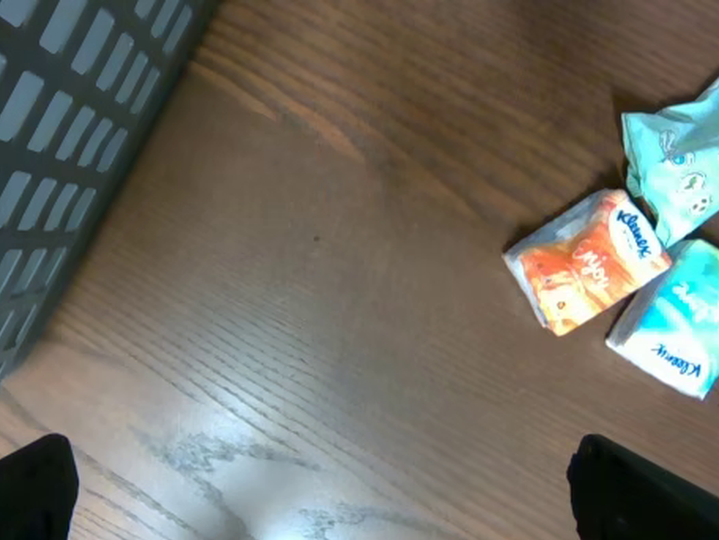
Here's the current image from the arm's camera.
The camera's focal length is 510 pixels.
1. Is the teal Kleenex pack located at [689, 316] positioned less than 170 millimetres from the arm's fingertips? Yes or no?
No.
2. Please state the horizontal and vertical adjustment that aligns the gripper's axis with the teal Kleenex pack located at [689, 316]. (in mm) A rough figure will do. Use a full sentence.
The alignment correction needed for the teal Kleenex pack located at [689, 316] in the end effector's frame is 200 millimetres right and 62 millimetres down.
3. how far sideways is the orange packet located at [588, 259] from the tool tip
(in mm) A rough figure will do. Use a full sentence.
Relative to the jaws, the side-to-side position of the orange packet located at [588, 259] is 145 millimetres right.
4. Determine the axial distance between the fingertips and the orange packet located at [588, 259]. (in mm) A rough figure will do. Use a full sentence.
The remaining forward travel before the fingers are even with the orange packet located at [588, 259] is 180 millimetres.
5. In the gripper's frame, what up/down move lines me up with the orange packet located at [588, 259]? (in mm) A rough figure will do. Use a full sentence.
The TCP, moving up or down in gripper coordinates to center on the orange packet located at [588, 259], needs to go 35 millimetres down.
